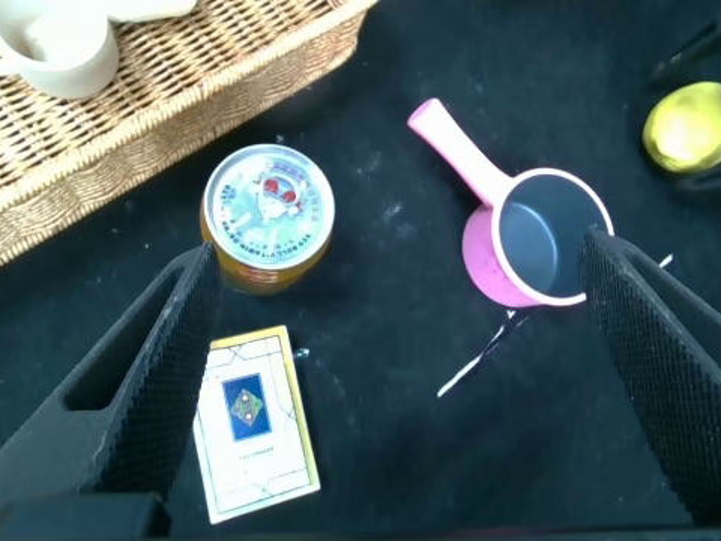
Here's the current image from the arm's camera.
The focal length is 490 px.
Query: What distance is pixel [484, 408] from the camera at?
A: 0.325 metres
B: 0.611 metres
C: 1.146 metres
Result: A
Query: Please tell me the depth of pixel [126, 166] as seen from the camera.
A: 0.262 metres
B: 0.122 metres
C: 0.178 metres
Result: A
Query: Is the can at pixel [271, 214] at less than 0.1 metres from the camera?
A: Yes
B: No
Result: B
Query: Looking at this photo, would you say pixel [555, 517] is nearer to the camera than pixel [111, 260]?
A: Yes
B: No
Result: B
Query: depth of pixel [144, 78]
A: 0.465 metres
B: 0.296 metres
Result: B
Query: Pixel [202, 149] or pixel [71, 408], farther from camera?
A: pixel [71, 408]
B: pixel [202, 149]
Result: B
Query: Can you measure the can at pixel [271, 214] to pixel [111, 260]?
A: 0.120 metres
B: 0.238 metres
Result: A
